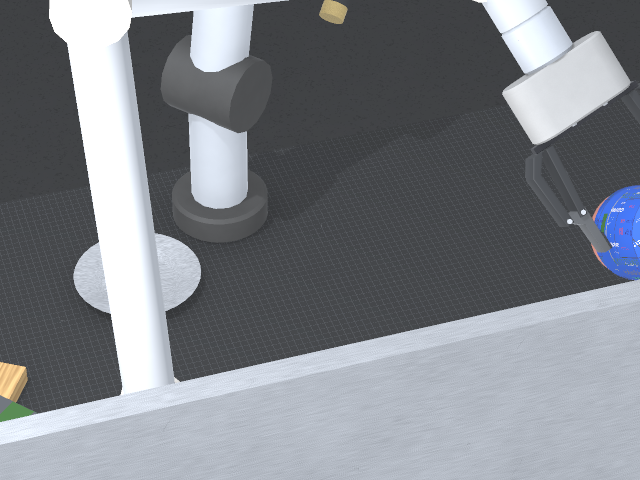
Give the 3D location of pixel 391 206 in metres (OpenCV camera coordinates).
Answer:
(0.084, -0.040, 2.222)

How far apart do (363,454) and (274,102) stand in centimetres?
211.6

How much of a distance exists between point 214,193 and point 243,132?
0.083 m

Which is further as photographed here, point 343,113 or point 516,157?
point 343,113

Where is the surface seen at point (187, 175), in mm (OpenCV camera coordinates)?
(-155, -76, 2206)

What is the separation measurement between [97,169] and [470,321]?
39.8cm

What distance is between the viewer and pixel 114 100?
59.55 inches

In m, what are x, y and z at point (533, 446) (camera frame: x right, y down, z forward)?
(0.159, 0.154, 1.399)

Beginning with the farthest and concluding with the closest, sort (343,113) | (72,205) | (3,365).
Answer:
(343,113) > (72,205) > (3,365)

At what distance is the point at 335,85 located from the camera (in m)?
3.458

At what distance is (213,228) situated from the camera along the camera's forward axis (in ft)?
7.052

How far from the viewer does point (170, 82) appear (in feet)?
6.773

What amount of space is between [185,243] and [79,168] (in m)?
1.134

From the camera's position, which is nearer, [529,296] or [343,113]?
[529,296]

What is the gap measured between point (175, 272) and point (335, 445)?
0.819 m

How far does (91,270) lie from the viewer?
83.18 inches

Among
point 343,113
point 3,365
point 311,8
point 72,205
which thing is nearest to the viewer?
point 3,365

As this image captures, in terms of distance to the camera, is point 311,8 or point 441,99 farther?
point 311,8

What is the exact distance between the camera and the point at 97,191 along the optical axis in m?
1.580

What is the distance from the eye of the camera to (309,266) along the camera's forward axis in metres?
2.139

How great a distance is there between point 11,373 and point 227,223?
320mm

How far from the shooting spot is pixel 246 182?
216.8 centimetres

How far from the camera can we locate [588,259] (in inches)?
84.82
